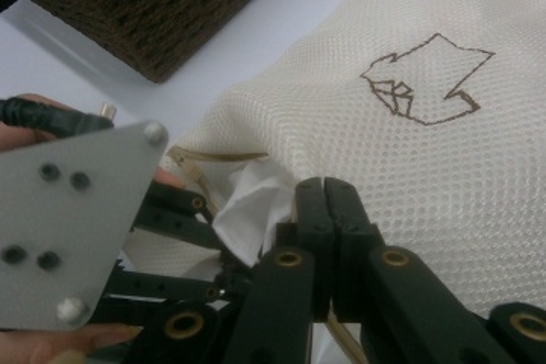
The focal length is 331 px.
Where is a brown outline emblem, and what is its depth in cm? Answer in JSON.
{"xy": [426, 81], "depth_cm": 18.8}
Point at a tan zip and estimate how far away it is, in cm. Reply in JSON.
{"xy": [191, 166], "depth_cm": 20.5}
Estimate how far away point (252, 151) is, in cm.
17.7
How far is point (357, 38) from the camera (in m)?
0.230
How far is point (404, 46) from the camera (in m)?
0.215
